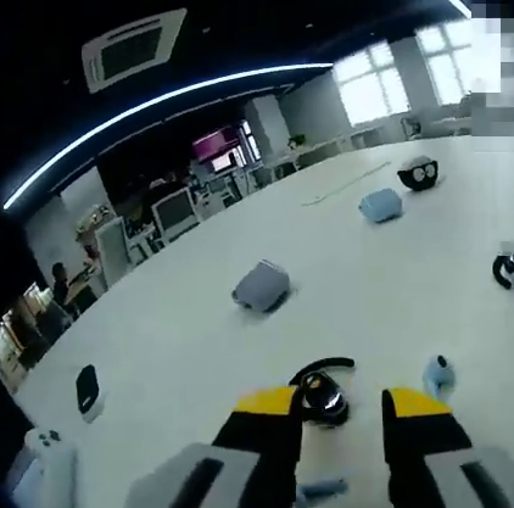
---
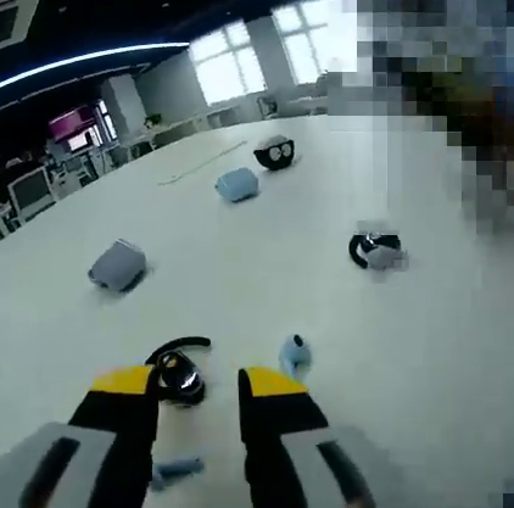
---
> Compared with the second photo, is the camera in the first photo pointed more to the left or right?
Left.
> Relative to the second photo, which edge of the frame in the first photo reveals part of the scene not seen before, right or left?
Left.
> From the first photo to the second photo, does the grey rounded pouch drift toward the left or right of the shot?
Left.
